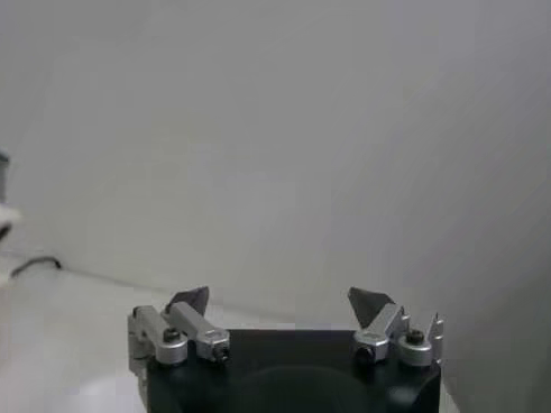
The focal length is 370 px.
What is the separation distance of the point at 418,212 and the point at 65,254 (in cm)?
58.4

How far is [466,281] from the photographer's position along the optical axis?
55.8 cm

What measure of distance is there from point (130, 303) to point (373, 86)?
0.49m

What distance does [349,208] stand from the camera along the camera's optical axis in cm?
55.2

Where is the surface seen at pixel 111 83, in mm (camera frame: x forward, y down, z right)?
(557, -189, -253)

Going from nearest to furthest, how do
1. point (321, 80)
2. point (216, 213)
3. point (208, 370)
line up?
point (208, 370) → point (321, 80) → point (216, 213)

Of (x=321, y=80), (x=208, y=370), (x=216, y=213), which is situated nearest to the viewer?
(x=208, y=370)

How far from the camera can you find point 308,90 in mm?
524

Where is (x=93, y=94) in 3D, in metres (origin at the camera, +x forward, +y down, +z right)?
(0.563, -0.175, -0.285)

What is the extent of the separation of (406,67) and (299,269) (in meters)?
0.33

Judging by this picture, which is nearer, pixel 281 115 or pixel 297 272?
pixel 281 115

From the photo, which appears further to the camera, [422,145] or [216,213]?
[216,213]

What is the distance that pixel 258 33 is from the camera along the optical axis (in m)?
0.52

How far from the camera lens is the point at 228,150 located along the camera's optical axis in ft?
1.82

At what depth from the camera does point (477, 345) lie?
57.6cm

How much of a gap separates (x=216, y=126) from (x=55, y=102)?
26.9 centimetres

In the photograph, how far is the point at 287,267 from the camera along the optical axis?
1.905 feet

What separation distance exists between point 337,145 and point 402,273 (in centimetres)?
21.8

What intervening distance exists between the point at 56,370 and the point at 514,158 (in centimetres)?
64.0

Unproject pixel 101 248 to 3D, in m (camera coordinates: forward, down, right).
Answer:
(0.613, 0.072, -0.296)

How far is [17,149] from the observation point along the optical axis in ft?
1.99

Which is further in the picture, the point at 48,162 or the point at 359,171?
the point at 48,162

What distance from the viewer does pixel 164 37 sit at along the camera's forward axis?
1.748 ft
